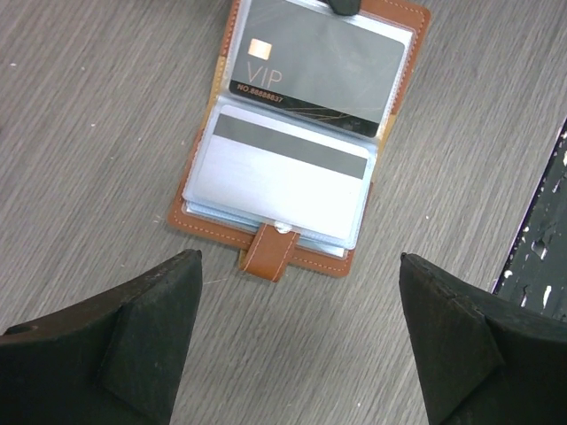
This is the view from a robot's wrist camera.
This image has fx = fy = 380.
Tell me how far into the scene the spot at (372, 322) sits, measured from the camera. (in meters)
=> 0.217 meters
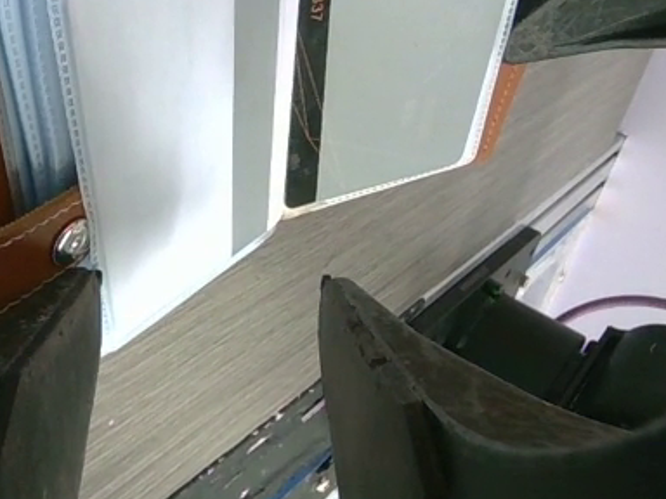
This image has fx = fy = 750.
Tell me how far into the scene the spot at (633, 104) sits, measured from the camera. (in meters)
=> 0.661 meters
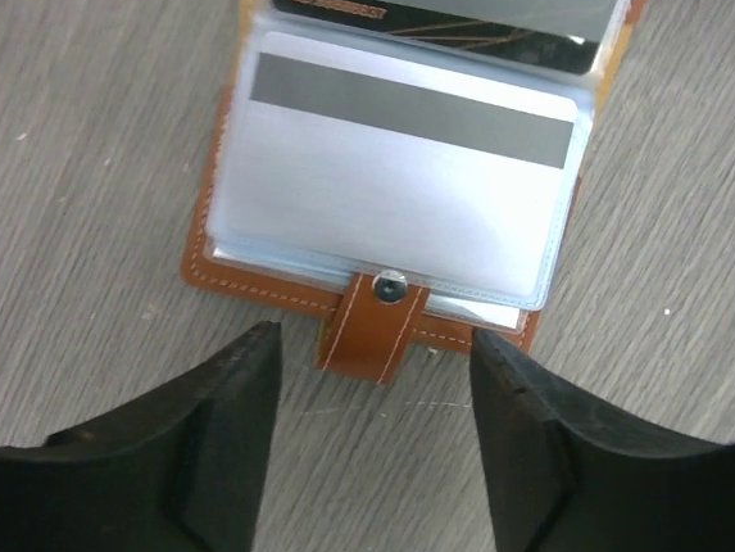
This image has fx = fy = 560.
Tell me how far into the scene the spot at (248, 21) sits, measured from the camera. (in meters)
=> 0.149 meters
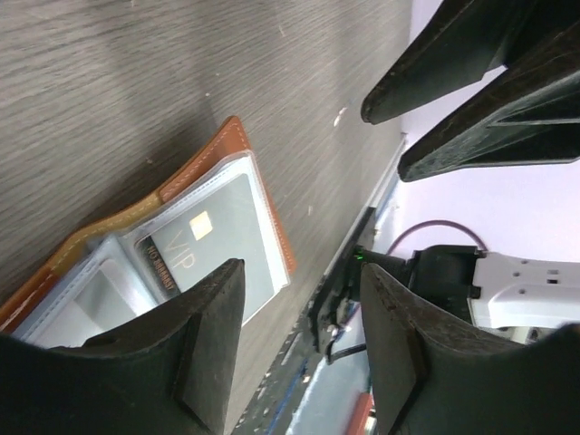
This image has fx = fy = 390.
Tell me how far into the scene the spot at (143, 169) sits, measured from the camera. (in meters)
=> 0.154 meters
